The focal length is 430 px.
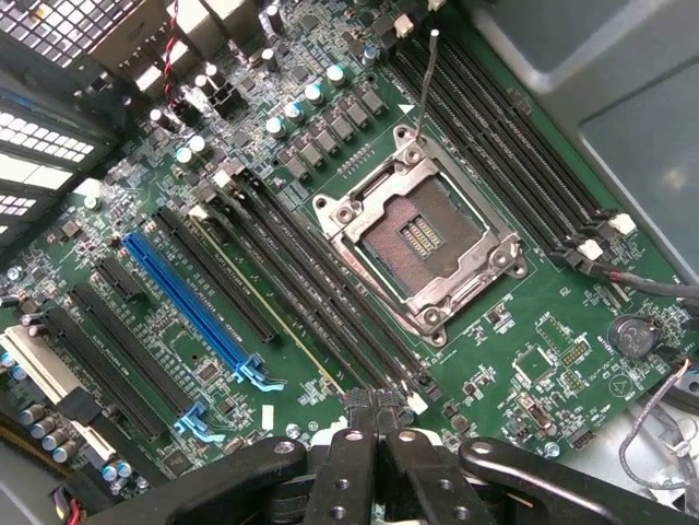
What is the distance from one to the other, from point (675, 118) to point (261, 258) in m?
0.190

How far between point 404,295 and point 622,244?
118mm

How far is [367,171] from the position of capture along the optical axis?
225 mm

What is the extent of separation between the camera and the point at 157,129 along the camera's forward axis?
0.227 m

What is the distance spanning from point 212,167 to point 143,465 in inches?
6.37

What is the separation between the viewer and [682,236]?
206 mm

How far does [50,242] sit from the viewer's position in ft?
0.756

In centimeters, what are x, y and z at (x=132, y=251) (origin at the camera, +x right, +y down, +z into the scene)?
(-11.1, -0.9, 22.1)

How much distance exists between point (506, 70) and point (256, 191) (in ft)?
0.473

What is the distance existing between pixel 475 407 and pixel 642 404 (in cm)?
9.4

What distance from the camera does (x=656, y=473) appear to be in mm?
247

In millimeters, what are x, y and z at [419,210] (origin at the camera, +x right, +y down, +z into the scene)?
(37, -30, 223)

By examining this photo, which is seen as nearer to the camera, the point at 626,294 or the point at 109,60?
the point at 109,60

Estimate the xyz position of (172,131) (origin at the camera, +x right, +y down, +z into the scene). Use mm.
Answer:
(-93, -72, 227)

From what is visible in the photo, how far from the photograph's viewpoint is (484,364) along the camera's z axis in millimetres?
229

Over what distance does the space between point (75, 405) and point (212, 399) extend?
2.59 inches

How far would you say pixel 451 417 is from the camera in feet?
0.755

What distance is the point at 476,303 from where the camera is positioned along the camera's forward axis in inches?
8.96

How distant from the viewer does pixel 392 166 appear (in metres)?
0.222
